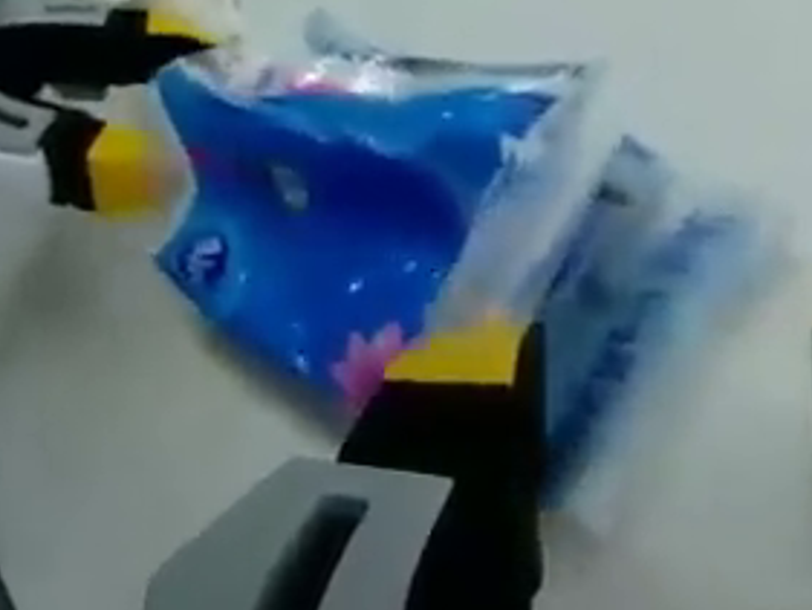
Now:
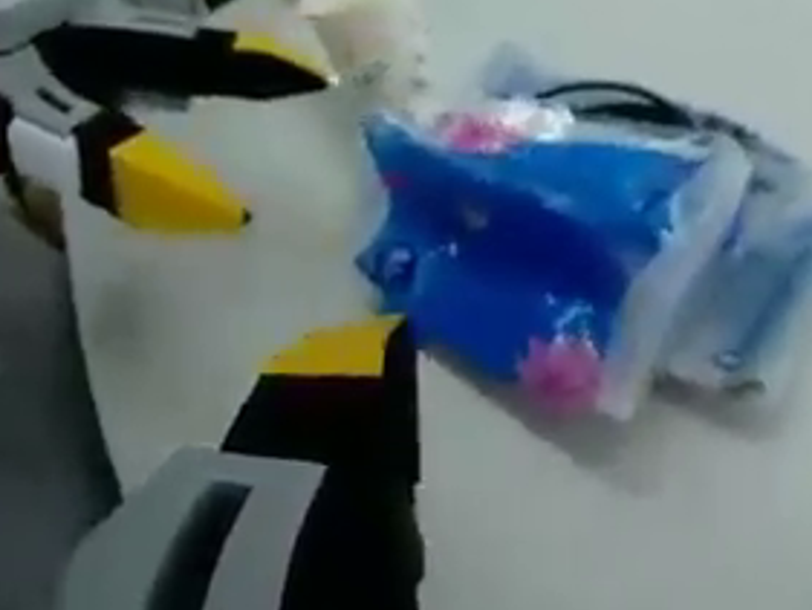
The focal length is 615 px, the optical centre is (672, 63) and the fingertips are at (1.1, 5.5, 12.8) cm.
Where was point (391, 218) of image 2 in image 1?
[197, 201]
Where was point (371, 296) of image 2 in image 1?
[180, 301]
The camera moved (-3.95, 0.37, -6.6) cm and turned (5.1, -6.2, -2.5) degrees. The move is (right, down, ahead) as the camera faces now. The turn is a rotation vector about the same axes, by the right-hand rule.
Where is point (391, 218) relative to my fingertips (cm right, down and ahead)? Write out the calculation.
Same point in image 1: (197, 201)
Lens distortion: too large to triangulate
Depth: about 22.4 cm
Right of the camera: about -11.3 cm
Down from the camera: about 6.2 cm
Offset = (right, down, depth) - fingertips = (-11.3, 6.2, 22.4) - (1.1, 5.5, 12.8) = (-12.4, 0.7, 9.6) cm
Between the fingers? no
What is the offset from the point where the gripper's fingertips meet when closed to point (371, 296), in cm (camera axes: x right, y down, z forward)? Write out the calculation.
Same point in image 1: (180, 301)
Lens distortion: too large to triangulate
Depth: about 22.9 cm
Right of the camera: about -13.0 cm
Down from the camera: about 10.1 cm
Offset = (right, down, depth) - fingertips = (-13.0, 10.1, 22.9) - (1.1, 5.5, 12.8) = (-14.1, 4.6, 10.1) cm
Between the fingers? no
